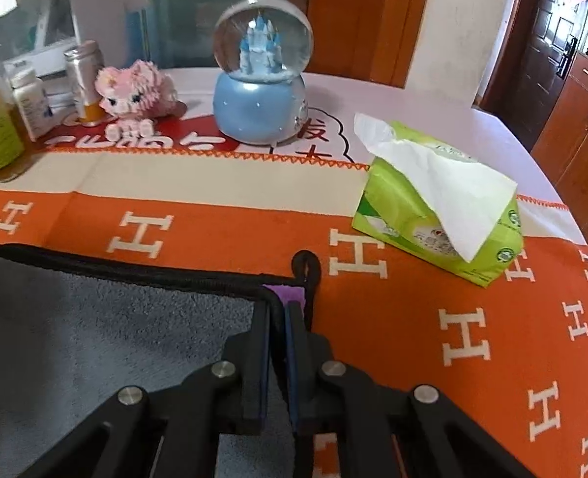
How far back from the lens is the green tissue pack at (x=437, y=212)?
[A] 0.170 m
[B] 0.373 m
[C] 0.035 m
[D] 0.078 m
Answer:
[A]
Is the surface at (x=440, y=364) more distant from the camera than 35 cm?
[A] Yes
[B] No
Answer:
[B]
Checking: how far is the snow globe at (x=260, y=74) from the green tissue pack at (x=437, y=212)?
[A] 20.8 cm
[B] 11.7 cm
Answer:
[A]
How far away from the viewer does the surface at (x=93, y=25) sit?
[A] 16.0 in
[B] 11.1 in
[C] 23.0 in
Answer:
[B]
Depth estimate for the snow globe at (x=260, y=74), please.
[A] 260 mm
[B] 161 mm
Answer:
[A]
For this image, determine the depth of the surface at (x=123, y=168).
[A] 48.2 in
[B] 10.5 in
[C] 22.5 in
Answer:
[B]
